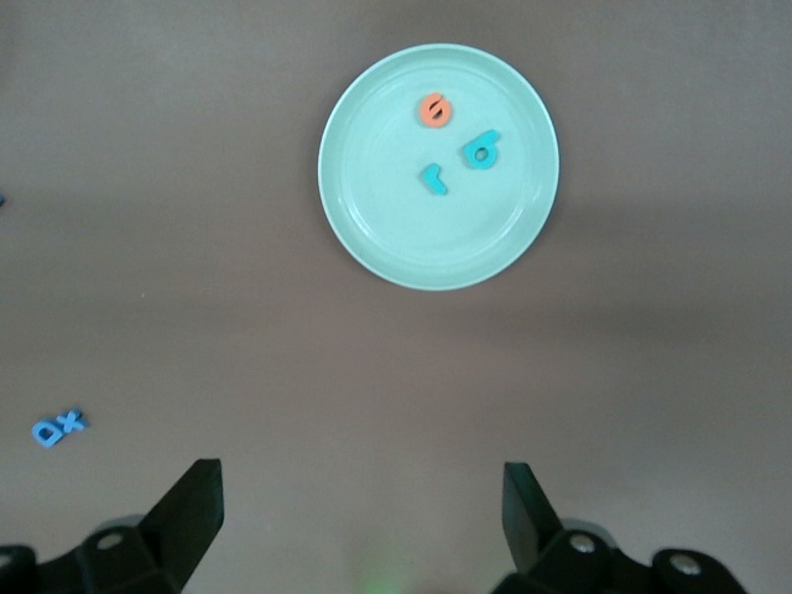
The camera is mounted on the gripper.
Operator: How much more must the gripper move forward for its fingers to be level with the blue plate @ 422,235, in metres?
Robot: 0.282 metres
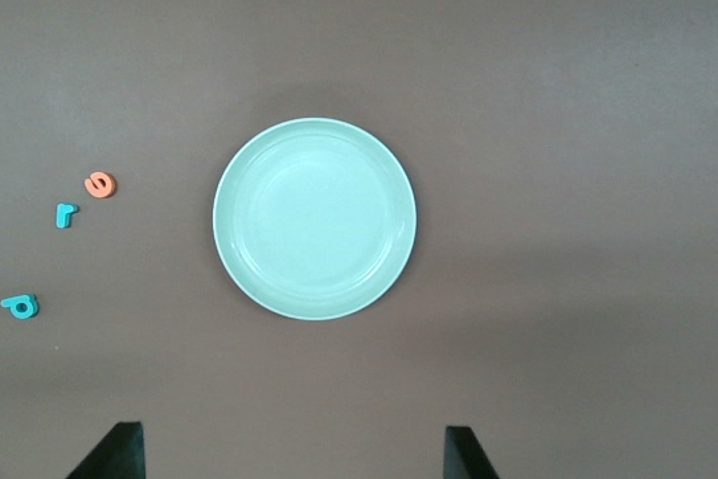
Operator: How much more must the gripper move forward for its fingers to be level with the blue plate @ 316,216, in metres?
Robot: 0.366 metres
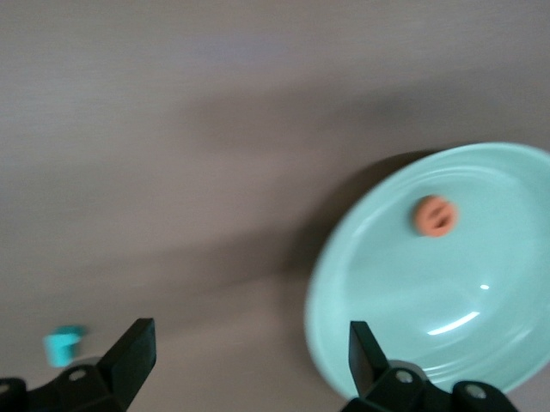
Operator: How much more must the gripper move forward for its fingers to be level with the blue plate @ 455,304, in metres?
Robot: 0.073 metres
